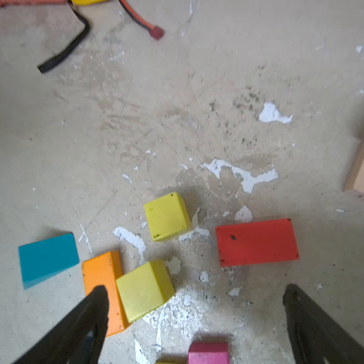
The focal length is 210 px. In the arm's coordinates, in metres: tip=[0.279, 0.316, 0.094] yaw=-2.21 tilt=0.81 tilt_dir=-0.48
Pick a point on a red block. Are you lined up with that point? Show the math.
Red block: at (257, 242)
Where the gripper would land if lowered vertically: (208, 278)
Gap right in the picture ≈ 0.040 m
Gap up in the picture ≈ 0.026 m
Picture right, in the arm's axes = (cos(yaw), sin(yaw)) = (cos(-2.21), sin(-2.21)) = (-0.597, -0.803)
Picture up, in the arm's axes = (-sin(yaw), cos(yaw)) = (0.803, -0.597)
Move = gap right × picture right + gap up × picture up = 0.040 × (-0.597, -0.803) + 0.026 × (0.803, -0.597) = (-0.003, -0.048) m
Target = tip + move = (0.279, 0.316) + (-0.003, -0.048) = (0.276, 0.268) m
Length of the move = √((-0.003)² + (-0.048)²) = 0.048 m
Lined up (within 0.02 m)? 0.048 ≥ 0.02, so no
